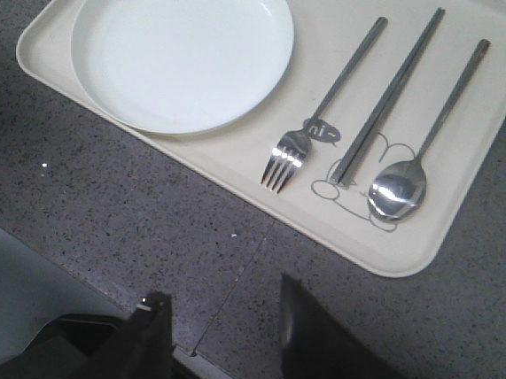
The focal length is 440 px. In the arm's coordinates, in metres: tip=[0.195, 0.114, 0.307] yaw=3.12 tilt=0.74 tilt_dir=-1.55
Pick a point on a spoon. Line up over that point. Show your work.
Spoon: at (396, 192)
Spot straight below the gripper: (241, 356)
Error right in the picture ≈ 0.119 m
Error up in the picture ≈ 0.113 m
Picture right, in the arm's axes = (cos(yaw), sin(yaw)) = (cos(3.12), sin(3.12)) = (-1.000, 0.022)
Picture up, in the arm's axes = (-sin(yaw), cos(yaw)) = (-0.022, -1.000)
Move = error right × picture right + error up × picture up = 0.119 × (-1.000, 0.022) + 0.113 × (-0.022, -1.000) = (-0.121, -0.110) m
New position = tip + move = (0.195, 0.114) + (-0.121, -0.110) = (0.074, 0.004) m
Distance to move = √((-0.121)² + (-0.110)²) = 0.164 m
Lined up already (within 0.02 m)? 0.164 ≥ 0.02, so no
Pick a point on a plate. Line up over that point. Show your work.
Plate: at (172, 66)
Spot straight below the gripper: (241, 356)
Error right in the picture ≈ -0.051 m
Error up in the picture ≈ 0.232 m
Picture right, in the arm's axes = (cos(yaw), sin(yaw)) = (cos(3.12), sin(3.12)) = (-1.000, 0.022)
Picture up, in the arm's axes = (-sin(yaw), cos(yaw)) = (-0.022, -1.000)
Move = error right × picture right + error up × picture up = -0.051 × (-1.000, 0.022) + 0.232 × (-0.022, -1.000) = (0.046, -0.233) m
New position = tip + move = (0.195, 0.114) + (0.046, -0.233) = (0.241, -0.119) m
Distance to move = √(0.046² + (-0.233)²) = 0.237 m
Lined up already (within 0.02 m)? 0.237 ≥ 0.02, so no
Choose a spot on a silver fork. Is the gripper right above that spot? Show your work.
Silver fork: at (290, 152)
Spot straight below the gripper: (241, 356)
Error right in the picture ≈ 0.042 m
Error up in the picture ≈ 0.145 m
Picture right, in the arm's axes = (cos(yaw), sin(yaw)) = (cos(3.12), sin(3.12)) = (-1.000, 0.022)
Picture up, in the arm's axes = (-sin(yaw), cos(yaw)) = (-0.022, -1.000)
Move = error right × picture right + error up × picture up = 0.042 × (-1.000, 0.022) + 0.145 × (-0.022, -1.000) = (-0.045, -0.144) m
New position = tip + move = (0.195, 0.114) + (-0.045, -0.144) = (0.150, -0.030) m
Distance to move = √((-0.045)² + (-0.144)²) = 0.151 m
Lined up (within 0.02 m)? 0.151 ≥ 0.02, so no
